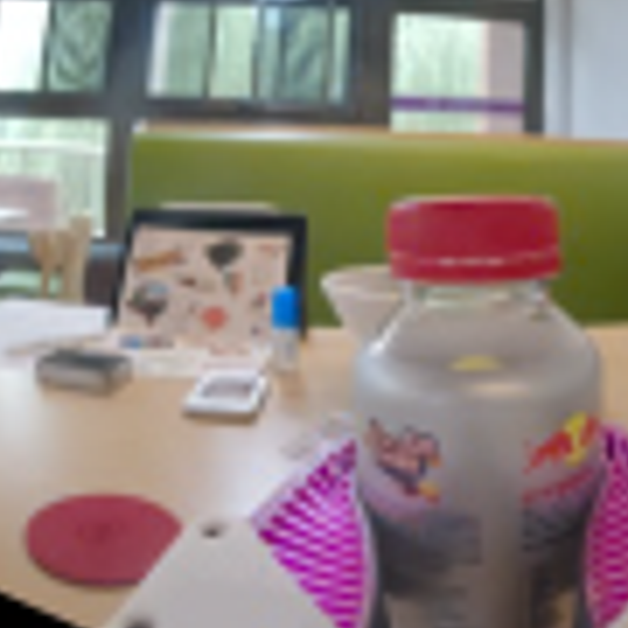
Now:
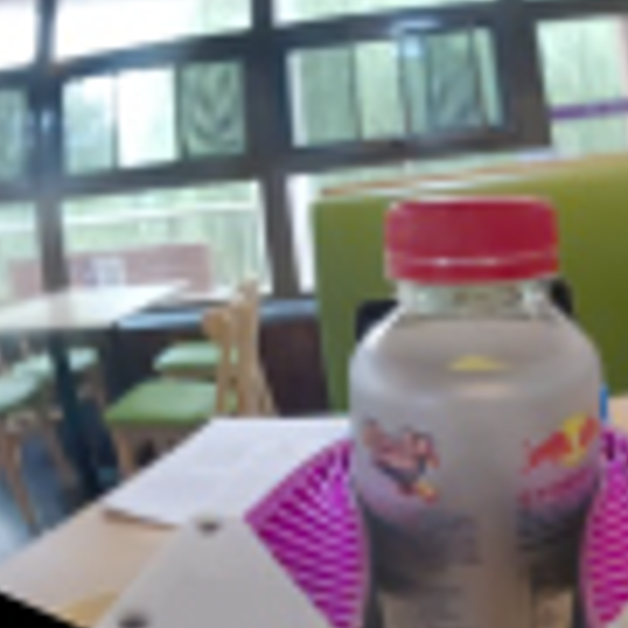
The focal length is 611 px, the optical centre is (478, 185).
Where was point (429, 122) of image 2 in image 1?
[275, 90]
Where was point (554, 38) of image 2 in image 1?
[414, 30]
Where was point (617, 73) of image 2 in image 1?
[474, 74]
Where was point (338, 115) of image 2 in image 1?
[193, 71]
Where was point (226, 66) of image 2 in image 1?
[100, 6]
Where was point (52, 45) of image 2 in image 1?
out of view
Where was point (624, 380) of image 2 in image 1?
hidden
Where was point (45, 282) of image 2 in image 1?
out of view
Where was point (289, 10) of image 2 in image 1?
out of view
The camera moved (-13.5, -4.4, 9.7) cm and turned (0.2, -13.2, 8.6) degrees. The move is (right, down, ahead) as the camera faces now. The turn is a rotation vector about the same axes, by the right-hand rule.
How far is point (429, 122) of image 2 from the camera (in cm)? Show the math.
Match in image 1: (275, 90)
Lens distortion: too large to triangulate
Depth ≈ 291.9 cm
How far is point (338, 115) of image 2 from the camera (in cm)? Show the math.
Match in image 1: (193, 71)
Lens distortion: too large to triangulate
Depth ≈ 289.8 cm
